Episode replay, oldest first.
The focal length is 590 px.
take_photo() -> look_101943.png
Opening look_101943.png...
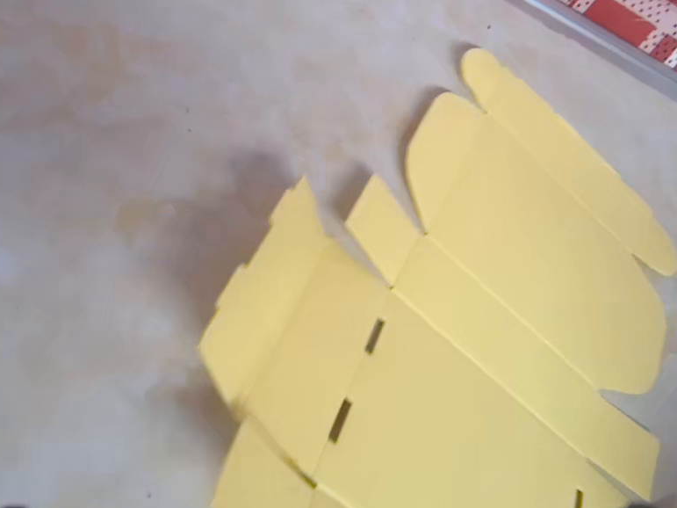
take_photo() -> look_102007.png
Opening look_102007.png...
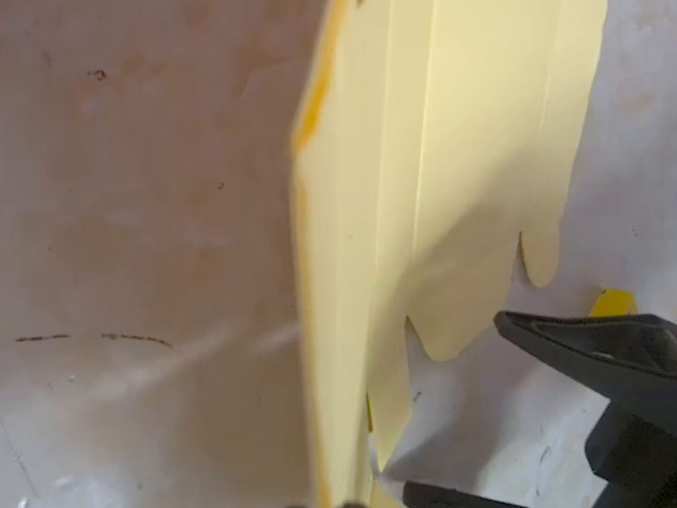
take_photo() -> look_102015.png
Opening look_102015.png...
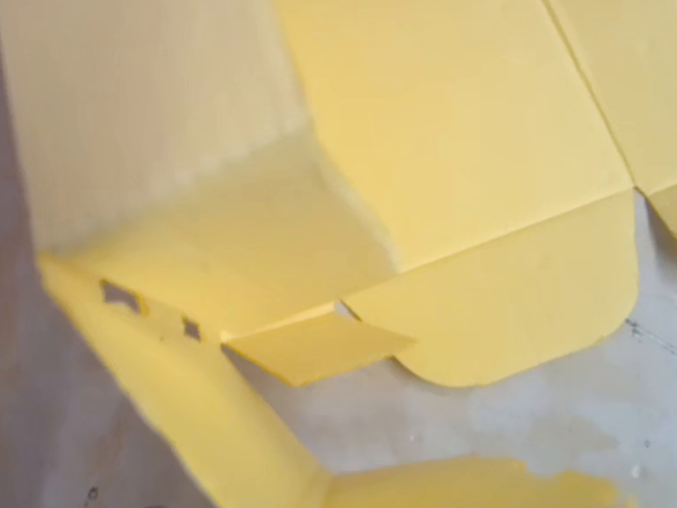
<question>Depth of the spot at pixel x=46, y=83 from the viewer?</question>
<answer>8 cm</answer>
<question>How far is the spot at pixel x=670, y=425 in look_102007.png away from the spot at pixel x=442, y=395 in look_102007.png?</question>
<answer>10 cm</answer>
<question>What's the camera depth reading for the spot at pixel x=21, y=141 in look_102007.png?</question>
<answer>16 cm</answer>
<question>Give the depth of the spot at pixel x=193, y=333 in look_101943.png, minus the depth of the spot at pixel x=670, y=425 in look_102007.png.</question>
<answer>4 cm</answer>
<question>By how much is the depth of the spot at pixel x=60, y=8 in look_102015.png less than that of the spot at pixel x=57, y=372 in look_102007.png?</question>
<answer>10 cm</answer>
